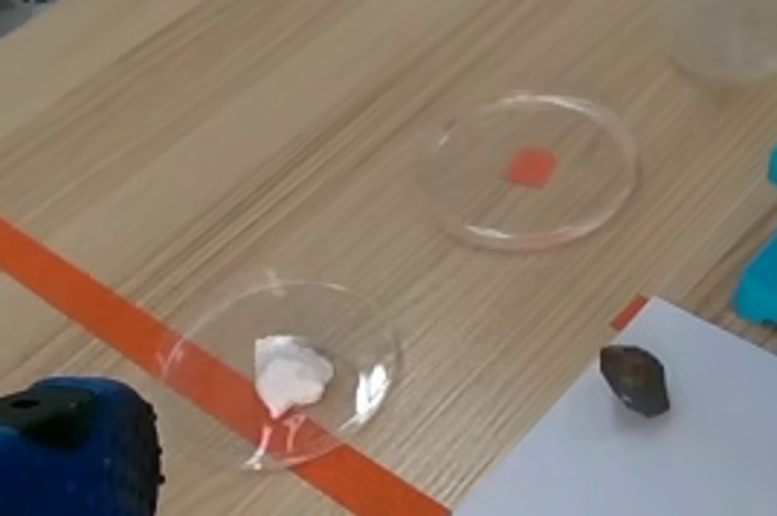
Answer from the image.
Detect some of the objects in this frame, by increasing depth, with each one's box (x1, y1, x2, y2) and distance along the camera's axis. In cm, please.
- dark brown rock: [600, 345, 670, 417]; 38.3 cm
- white powder chunk: [255, 336, 333, 417]; 40.7 cm
- clear petri dish: [157, 275, 400, 473]; 41.7 cm
- clear petri dish: [420, 93, 638, 252]; 47.9 cm

